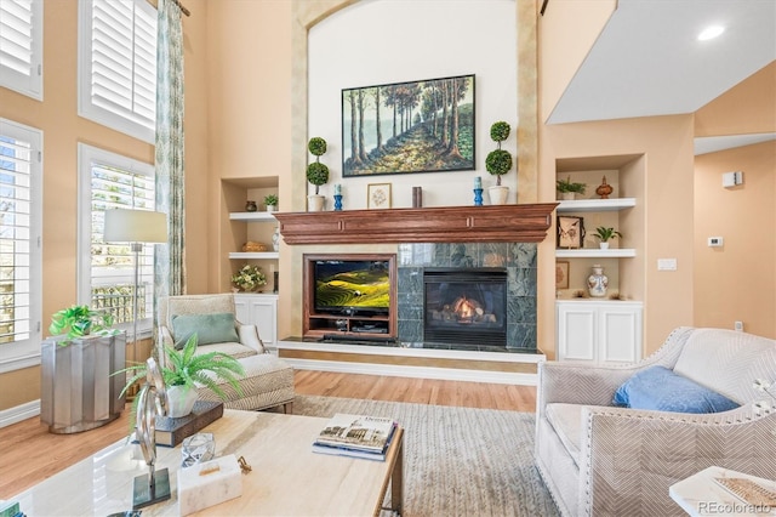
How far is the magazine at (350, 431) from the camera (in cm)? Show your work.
Endpoints: (323, 428), (391, 437)
True span ≈ 28.5 cm
Span in the image = √((391 - 323)² + (437 - 428)²) = 69 px
Focal length ≈ 350 px
Distance = focal length · true span / span in the image = 350 · 28.5 / 69 = 144.6 cm
